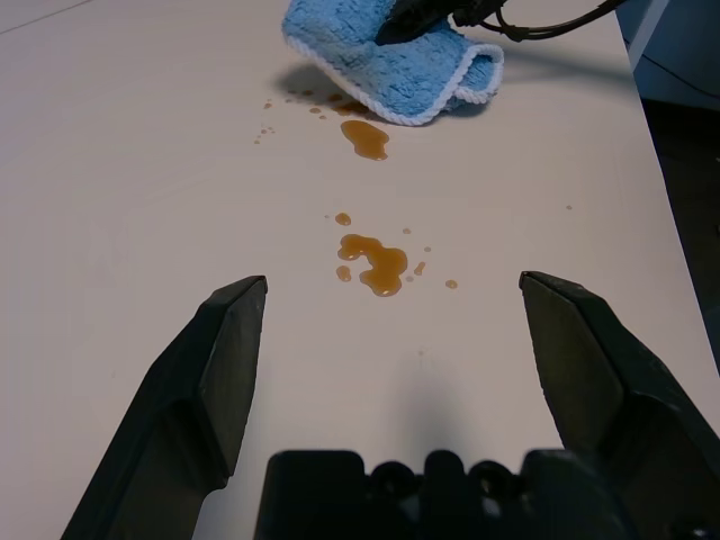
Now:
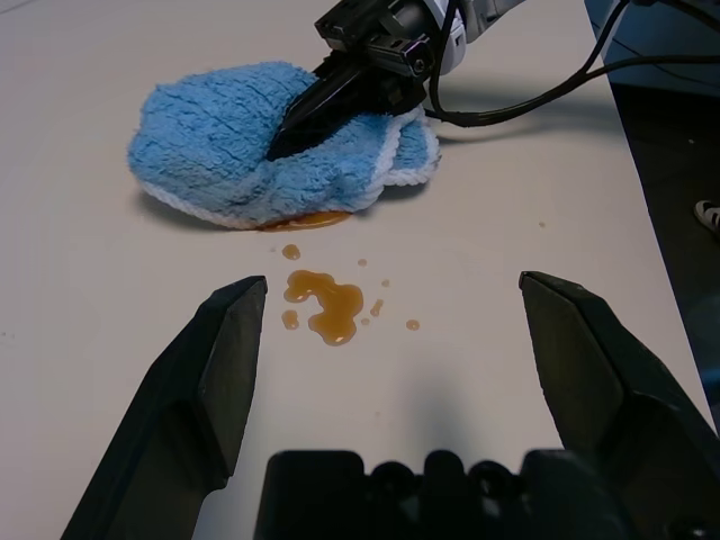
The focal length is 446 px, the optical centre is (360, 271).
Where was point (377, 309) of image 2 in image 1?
[420, 270]
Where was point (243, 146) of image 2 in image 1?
moved
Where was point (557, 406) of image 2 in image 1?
on the gripper
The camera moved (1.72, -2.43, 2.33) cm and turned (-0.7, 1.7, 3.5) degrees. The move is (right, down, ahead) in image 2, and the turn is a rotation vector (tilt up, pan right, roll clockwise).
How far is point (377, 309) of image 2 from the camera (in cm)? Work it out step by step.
Match in image 1: (420, 270)
Lens distortion: small
With the camera's turn undone = (420, 270) rotated by (0.7, -1.7, -3.5) degrees = (406, 261)
Shift in y = 261 − 309 = -48 px
Pixels from centre = 261 − 271 = -10 px
Depth = (focal length × move down − pixels from centre × move ahead) ÷ shift = (446 × (-2.43) − (-10) × 2.33) ÷ (-48) = (-1083.78 − (-23.3)) ÷ (-48) = -1060.48 ÷ (-48) = 22.1 cm
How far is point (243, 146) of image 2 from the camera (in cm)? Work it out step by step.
Match in image 1: it moved, so can't triangulate
Depth by eye ≈ 23.8 cm
